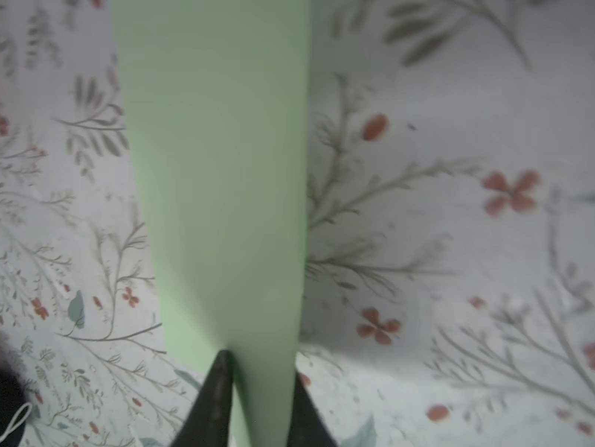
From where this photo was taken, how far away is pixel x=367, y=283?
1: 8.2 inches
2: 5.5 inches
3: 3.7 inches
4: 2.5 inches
3
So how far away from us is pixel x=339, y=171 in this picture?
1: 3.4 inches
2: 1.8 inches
1
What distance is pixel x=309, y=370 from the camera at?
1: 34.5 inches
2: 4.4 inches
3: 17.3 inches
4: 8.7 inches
2
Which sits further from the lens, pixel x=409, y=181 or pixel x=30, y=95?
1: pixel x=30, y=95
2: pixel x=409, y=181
1
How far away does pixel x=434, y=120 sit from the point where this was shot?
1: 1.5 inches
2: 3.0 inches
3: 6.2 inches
2
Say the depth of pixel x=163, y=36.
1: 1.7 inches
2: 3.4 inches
2
